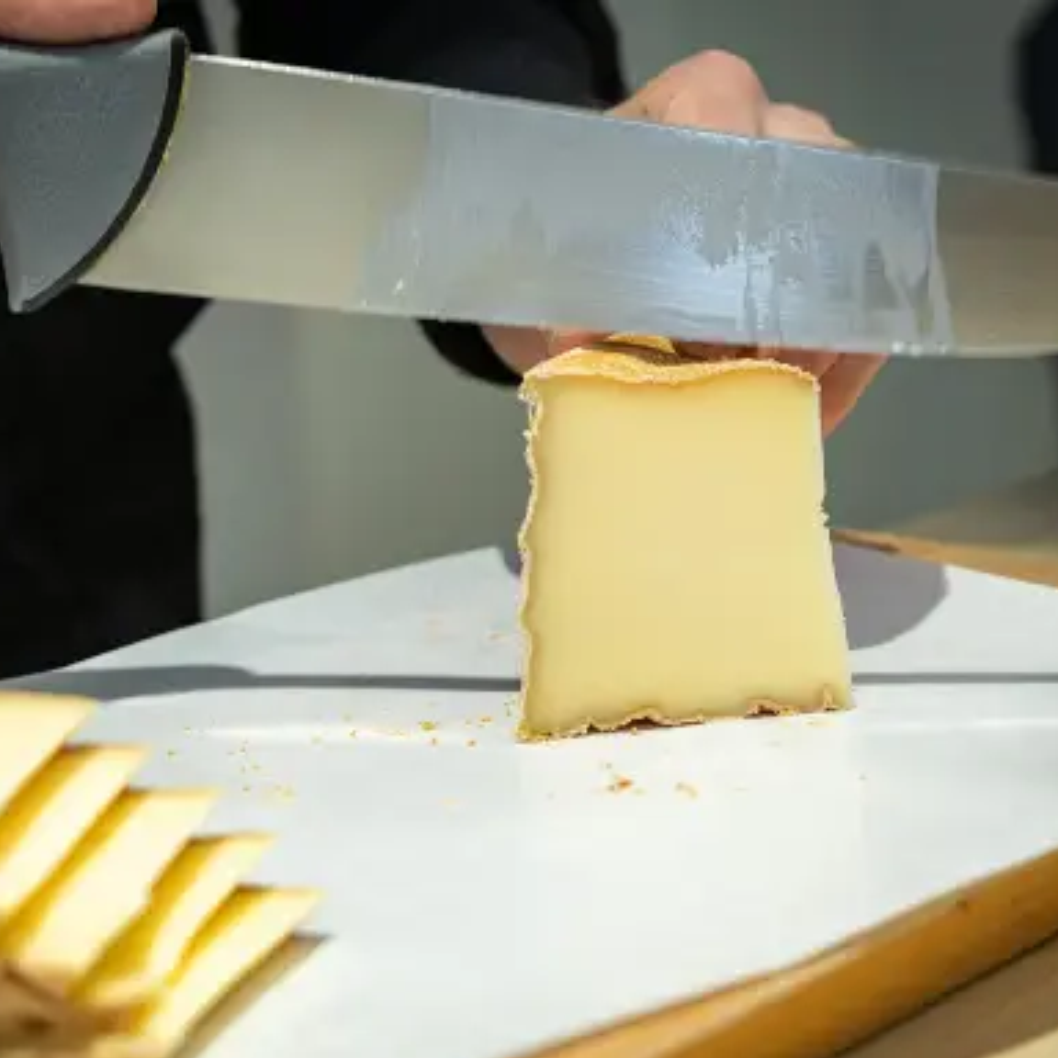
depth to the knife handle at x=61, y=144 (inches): 25
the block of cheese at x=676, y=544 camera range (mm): 680
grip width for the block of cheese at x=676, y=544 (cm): 7
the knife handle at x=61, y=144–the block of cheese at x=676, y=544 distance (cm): 17
